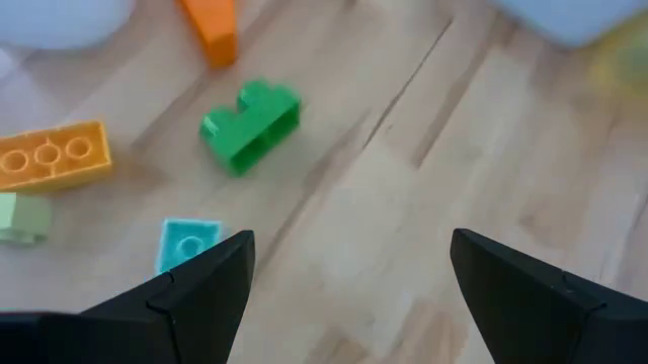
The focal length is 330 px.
which way to nudge the arm for the orange brick @ x=53, y=155, left or right
Answer: left
From the tips of the fingers, how far forward along the approach axis is the orange brick @ x=53, y=155? Round it.
Answer: 9 cm
